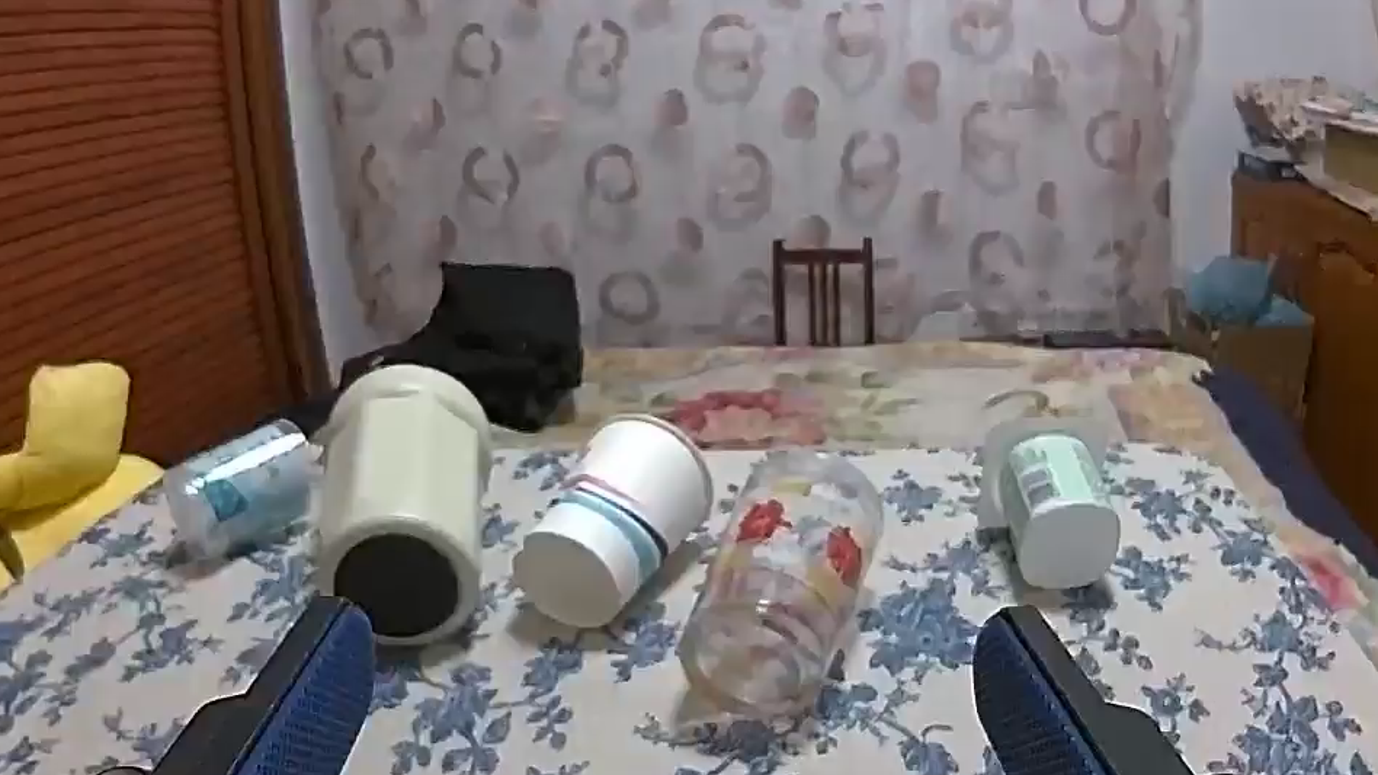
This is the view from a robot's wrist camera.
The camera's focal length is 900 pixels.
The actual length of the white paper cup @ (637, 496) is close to 4 inches.
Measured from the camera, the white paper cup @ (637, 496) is 15 inches away.
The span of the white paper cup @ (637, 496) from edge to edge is 2 inches.
